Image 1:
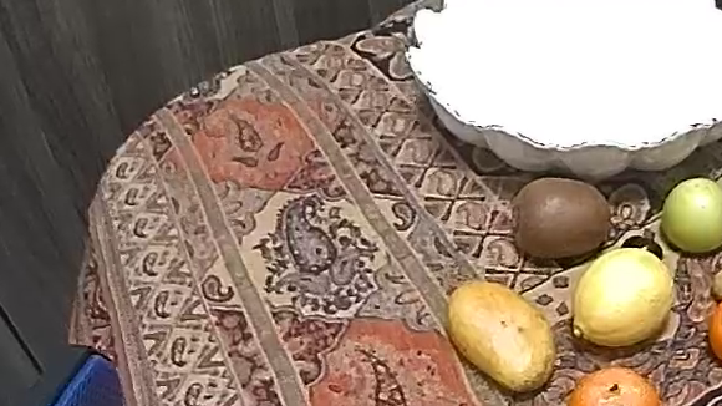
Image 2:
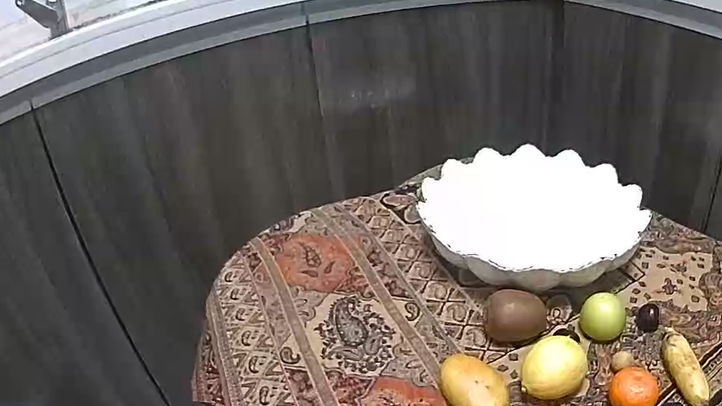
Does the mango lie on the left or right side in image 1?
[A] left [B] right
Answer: B
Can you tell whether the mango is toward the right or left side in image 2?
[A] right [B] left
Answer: A
